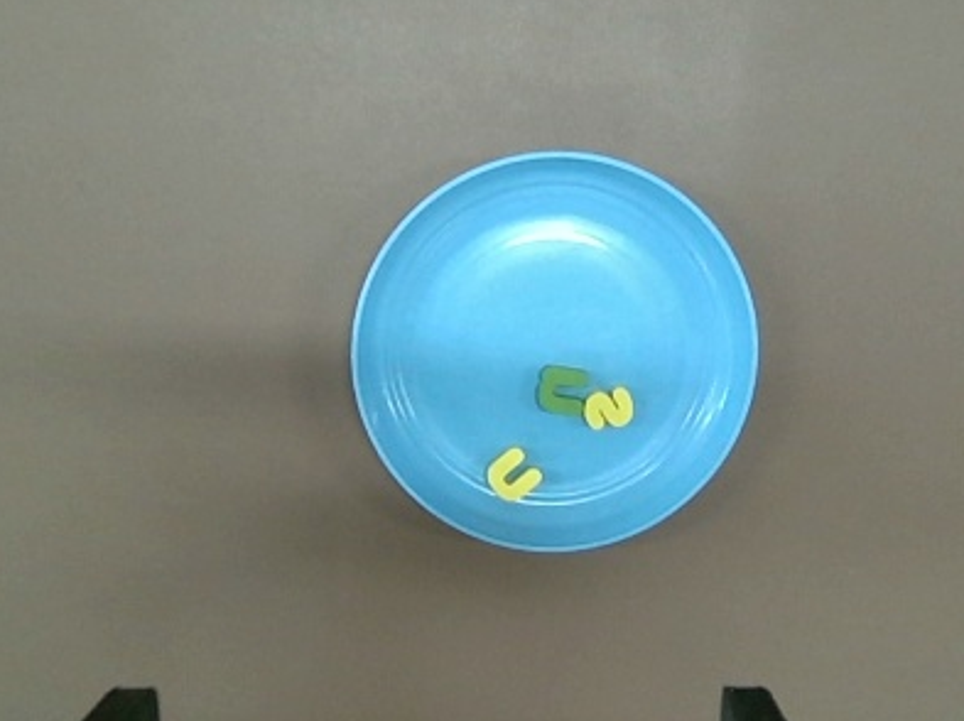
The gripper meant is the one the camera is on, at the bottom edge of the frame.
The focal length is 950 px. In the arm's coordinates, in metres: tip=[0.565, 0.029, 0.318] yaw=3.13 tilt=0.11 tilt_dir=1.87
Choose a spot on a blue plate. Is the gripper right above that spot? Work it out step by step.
Blue plate: pixel (558, 258)
Where the gripper would land: (459, 349)
Error right in the image ≈ 0.050 m
Error up in the image ≈ 0.044 m
Image right, in the arm's axes = (cos(yaw), sin(yaw)) = (cos(3.13), sin(3.13)) = (-1.000, 0.012)
Image up, in the arm's axes = (-sin(yaw), cos(yaw)) = (-0.012, -1.000)
Move = error right · image right + error up · image up = 0.050 · (-1.000, 0.012) + 0.044 · (-0.012, -1.000) = (-0.051, -0.043) m
Goal = tip + move = (0.565, 0.029) + (-0.051, -0.043) = (0.514, -0.014) m
Distance to move = √((-0.051)² + (-0.043)²) = 0.067 m
Lined up (within 0.02 m)? 0.067 ≥ 0.02, so no
